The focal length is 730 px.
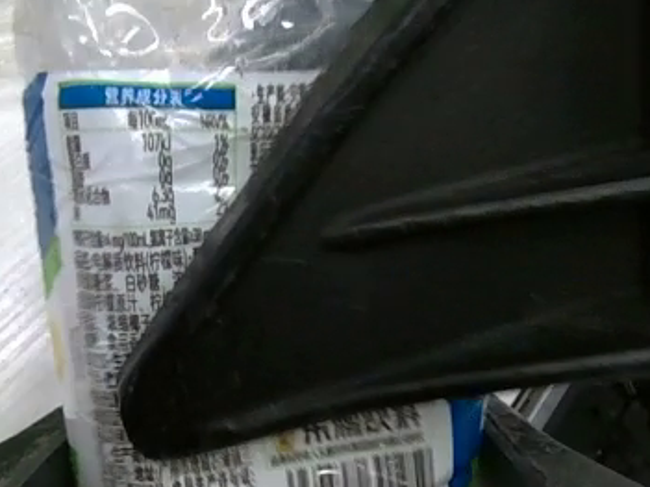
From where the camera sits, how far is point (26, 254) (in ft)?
0.957

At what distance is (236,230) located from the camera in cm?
8.8

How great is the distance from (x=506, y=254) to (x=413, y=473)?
36 millimetres

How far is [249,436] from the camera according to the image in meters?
0.093

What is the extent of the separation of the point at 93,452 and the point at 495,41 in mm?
76

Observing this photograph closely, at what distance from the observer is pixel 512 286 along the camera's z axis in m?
0.093

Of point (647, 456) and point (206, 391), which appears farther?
point (647, 456)

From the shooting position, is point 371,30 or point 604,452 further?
point 604,452

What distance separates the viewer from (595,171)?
89mm

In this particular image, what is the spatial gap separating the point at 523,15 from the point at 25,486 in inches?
3.32

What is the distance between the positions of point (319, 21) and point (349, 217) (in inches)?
1.13

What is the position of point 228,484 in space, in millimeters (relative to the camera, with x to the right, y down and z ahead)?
(-14, 34, 100)

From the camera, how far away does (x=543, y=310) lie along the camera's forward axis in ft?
0.308

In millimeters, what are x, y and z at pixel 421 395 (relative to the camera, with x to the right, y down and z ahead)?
(12, 19, 91)

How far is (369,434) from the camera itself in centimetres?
10.4

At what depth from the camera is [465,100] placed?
0.089 m

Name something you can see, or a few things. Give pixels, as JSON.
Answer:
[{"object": "clear bottle", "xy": [163, 237]}]
